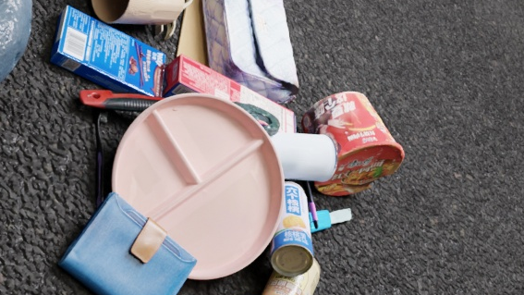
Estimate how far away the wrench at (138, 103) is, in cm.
110.2
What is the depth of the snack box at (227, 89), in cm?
119.1
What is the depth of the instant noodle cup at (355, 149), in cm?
125.9
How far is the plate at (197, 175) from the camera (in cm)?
104.9
